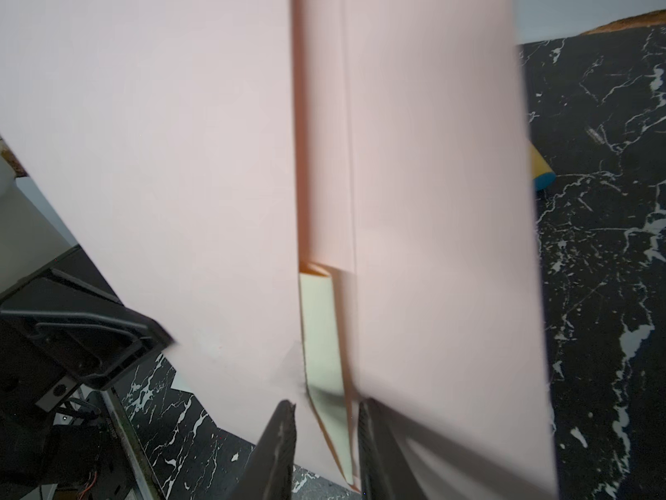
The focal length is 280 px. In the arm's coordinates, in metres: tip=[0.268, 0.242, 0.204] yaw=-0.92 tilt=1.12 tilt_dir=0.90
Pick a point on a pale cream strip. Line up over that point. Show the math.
Pale cream strip: at (319, 329)
Spot straight below the gripper: (328, 412)
Gap right in the image ~ 0.012 m (measured parallel to the ground, though from here the point appears left of the landing spot)
Gap up in the image ~ 0.015 m
Image right, in the arm's axes = (cos(yaw), sin(yaw)) = (cos(-0.92), sin(-0.92)) = (0.606, -0.796)
Image up, in the arm's axes = (-sin(yaw), cos(yaw)) = (0.796, 0.606)
Move = gap right * image right + gap up * image up = 0.012 * (0.606, -0.796) + 0.015 * (0.796, 0.606) = (0.019, 0.000) m
Target = tip + move = (0.268, 0.242) + (0.019, 0.000) = (0.287, 0.242) m
Length of the move = sqrt(0.019**2 + 0.000**2) = 0.019 m
Already lined up (within 0.02 m)? 0.019 < 0.02, so yes
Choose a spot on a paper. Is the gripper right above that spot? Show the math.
Paper: at (155, 173)
Spot straight below the gripper: (328, 412)
Gap right in the image ~ -0.013 m
Gap up in the image ~ 0.042 m
Image right, in the arm's axes = (cos(yaw), sin(yaw)) = (cos(-0.92), sin(-0.92)) = (0.606, -0.796)
Image up, in the arm's axes = (-sin(yaw), cos(yaw)) = (0.796, 0.606)
Move = gap right * image right + gap up * image up = -0.013 * (0.606, -0.796) + 0.042 * (0.796, 0.606) = (0.026, 0.036) m
Target = tip + move = (0.268, 0.242) + (0.026, 0.036) = (0.294, 0.278) m
Length of the move = sqrt(0.026**2 + 0.036**2) = 0.044 m
Lined up (within 0.02 m)? 0.044 >= 0.02, so no
